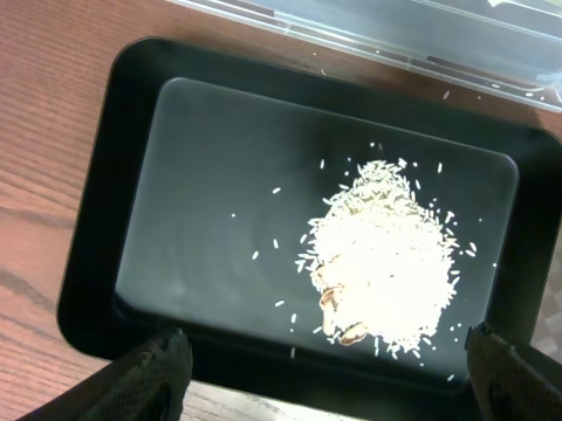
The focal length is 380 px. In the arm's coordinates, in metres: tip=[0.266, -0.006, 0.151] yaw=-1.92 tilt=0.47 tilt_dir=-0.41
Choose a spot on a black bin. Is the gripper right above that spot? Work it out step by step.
Black bin: at (124, 222)
Going straight down, the gripper lands at: (316, 264)
Gap right in the picture ≈ -0.127 m
Gap up in the picture ≈ 0.027 m
Picture right, in the arm's axes = (cos(yaw), sin(yaw)) = (cos(-1.92), sin(-1.92)) = (-0.342, -0.940)
Picture up, in the arm's axes = (-sin(yaw), cos(yaw)) = (0.940, -0.342)
Move = gap right × picture right + gap up × picture up = -0.127 × (-0.342, -0.940) + 0.027 × (0.940, -0.342) = (0.069, 0.110) m
Goal = tip + move = (0.266, -0.006) + (0.069, 0.110) = (0.335, 0.104) m
Distance to move = √(0.069² + 0.110²) = 0.130 m
Lined up (within 0.02 m)? 0.130 ≥ 0.02, so no
